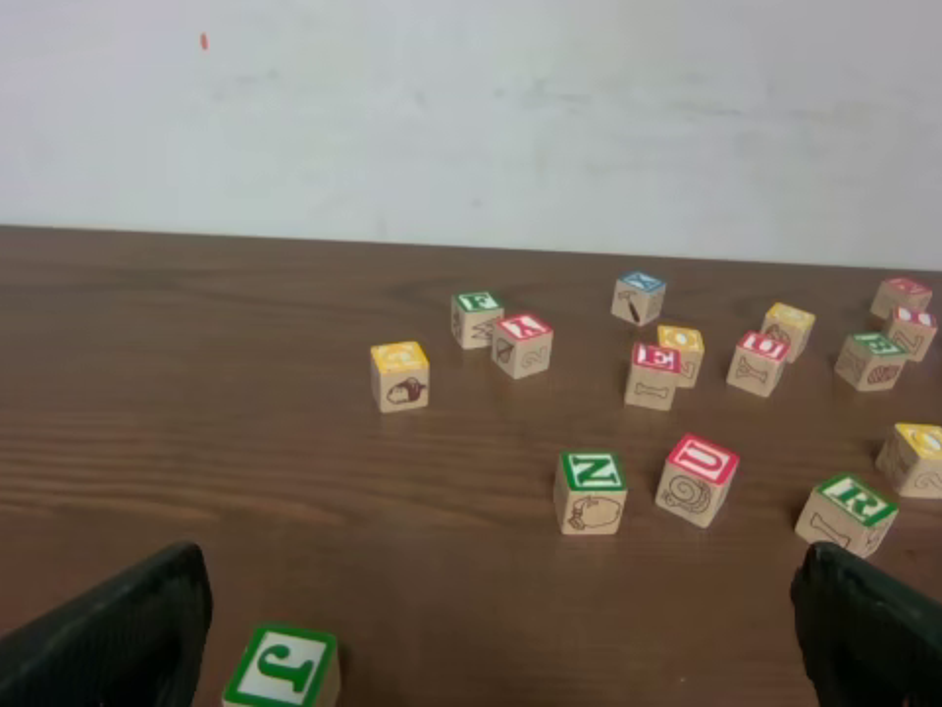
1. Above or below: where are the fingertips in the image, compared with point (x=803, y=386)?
The fingertips appear below point (x=803, y=386) in the image.
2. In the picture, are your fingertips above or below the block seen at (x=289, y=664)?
The fingertips appear above the block seen at (x=289, y=664) in the picture.
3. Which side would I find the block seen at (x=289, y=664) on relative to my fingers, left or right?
Going by the photo, left.
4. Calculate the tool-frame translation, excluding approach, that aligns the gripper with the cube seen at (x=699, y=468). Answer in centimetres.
To line the gripper up with the cube seen at (x=699, y=468) in its own frame, it should move 10.2 centimetres to the right and 12.0 centimetres down.
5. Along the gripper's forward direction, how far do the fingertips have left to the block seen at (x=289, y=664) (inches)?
3.1 inches forward.
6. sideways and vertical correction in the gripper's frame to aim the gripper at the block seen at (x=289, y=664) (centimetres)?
Go 7.1 centimetres to the left and 12.0 centimetres down.
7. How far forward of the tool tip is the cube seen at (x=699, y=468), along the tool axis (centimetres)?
Around 19.2 centimetres forward.
